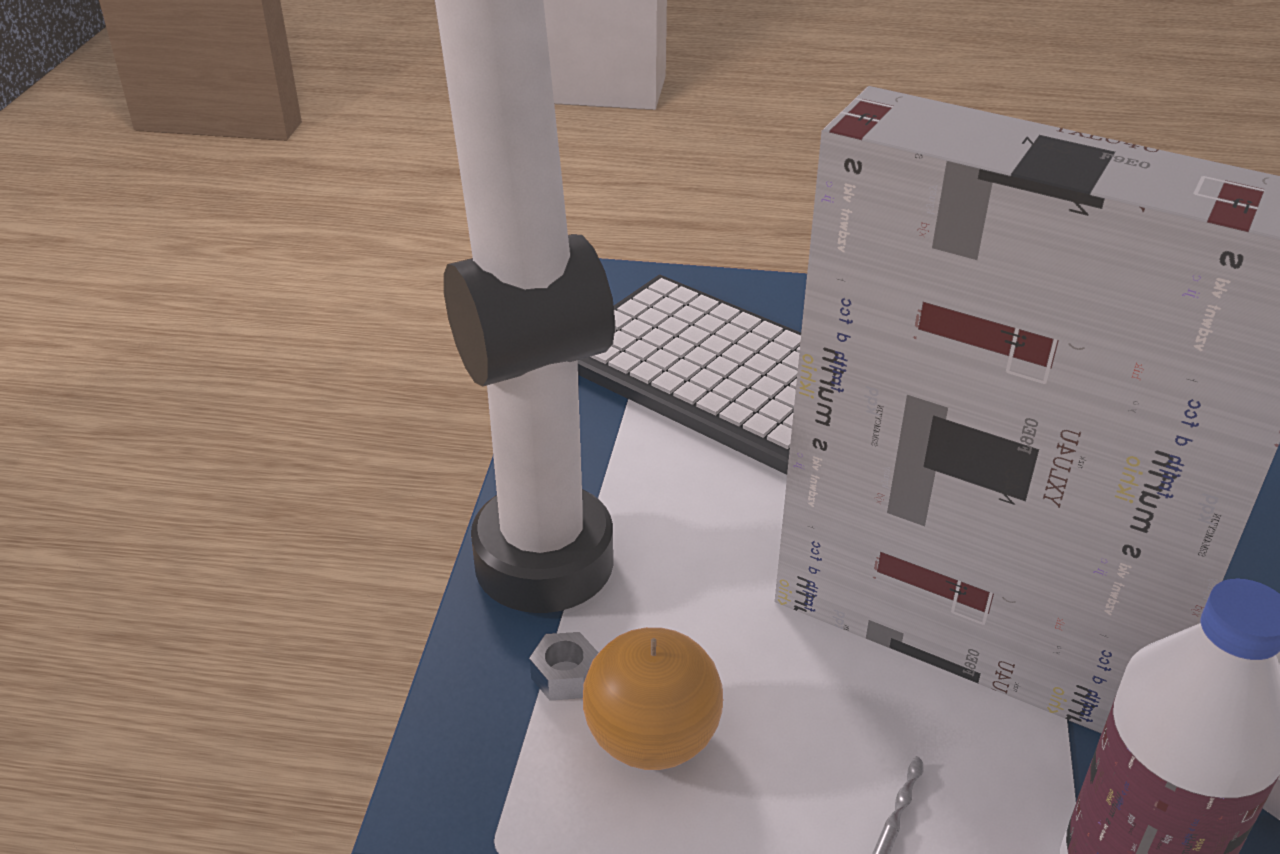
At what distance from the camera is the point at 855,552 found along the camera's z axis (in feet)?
2.20

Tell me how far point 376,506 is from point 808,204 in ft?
3.59

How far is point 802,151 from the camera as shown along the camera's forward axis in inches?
101.13

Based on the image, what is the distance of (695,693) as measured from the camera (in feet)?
1.98

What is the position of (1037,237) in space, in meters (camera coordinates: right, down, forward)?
(0.164, -0.078, 0.518)

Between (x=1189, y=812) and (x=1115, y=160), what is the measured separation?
10.49 inches

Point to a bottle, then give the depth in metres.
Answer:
(1189, 736), 0.488 metres

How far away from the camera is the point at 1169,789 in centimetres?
50.3

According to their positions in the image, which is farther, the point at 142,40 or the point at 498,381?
the point at 142,40

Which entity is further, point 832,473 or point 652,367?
point 652,367

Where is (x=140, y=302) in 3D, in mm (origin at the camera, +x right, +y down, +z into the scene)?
(-844, -210, 2122)

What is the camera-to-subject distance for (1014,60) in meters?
2.94

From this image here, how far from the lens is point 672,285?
95.9 cm

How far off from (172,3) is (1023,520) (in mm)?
2309

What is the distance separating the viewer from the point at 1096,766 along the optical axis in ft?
1.79

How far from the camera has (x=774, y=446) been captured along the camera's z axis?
81.3cm

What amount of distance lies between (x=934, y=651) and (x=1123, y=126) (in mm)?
2294

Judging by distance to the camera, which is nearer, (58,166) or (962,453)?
(962,453)
